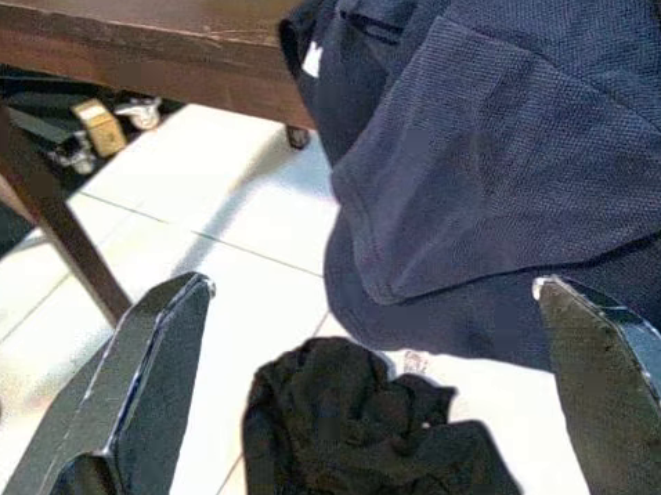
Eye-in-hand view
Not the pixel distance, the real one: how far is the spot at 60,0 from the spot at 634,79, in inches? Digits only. 17.9
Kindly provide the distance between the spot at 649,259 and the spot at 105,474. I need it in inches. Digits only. 6.6
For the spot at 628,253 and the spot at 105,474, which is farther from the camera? spot at 628,253
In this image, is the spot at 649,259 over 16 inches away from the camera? No.
